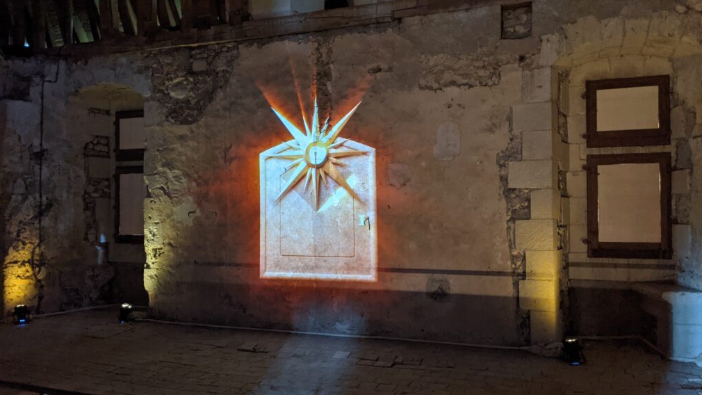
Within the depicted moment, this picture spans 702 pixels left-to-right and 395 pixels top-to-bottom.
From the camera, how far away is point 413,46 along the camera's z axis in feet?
16.8

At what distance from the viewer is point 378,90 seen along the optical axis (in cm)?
523

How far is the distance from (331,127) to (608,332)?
3433 mm

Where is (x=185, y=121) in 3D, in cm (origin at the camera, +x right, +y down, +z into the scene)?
(-193, -89, 600)

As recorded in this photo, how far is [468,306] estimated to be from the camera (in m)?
4.84

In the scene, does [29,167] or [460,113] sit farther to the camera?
[29,167]

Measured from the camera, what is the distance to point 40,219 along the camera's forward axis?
643cm

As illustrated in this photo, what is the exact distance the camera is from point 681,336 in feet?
14.0

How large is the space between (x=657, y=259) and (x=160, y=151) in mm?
5420

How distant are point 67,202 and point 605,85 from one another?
654cm

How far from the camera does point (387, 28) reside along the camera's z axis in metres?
5.21

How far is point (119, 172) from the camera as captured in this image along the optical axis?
7.28 m

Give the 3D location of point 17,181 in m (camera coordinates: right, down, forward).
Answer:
(-4.03, -0.20, 6.24)

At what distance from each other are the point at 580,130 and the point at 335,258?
279cm

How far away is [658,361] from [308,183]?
140 inches

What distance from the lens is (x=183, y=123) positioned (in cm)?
601

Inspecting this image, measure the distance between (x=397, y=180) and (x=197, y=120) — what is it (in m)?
2.49

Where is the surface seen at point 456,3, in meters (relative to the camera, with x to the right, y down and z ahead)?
(1.02, -1.86, 4.93)

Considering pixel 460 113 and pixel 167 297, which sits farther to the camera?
pixel 167 297

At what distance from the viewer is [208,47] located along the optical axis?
593 centimetres

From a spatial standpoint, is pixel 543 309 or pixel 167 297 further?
pixel 167 297
